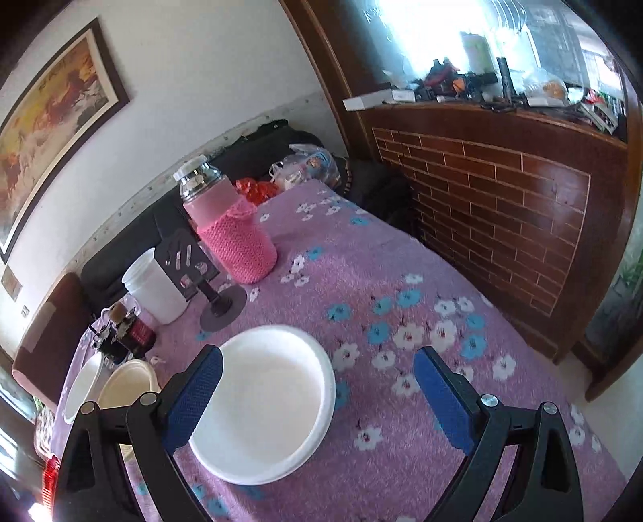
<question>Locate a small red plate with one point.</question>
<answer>Not in frame</answer>
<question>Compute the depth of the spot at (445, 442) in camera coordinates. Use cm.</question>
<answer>12.3 cm</answer>
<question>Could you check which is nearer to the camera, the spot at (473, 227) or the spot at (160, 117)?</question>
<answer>The spot at (473, 227)</answer>
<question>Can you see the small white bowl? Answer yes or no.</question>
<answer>Yes</answer>
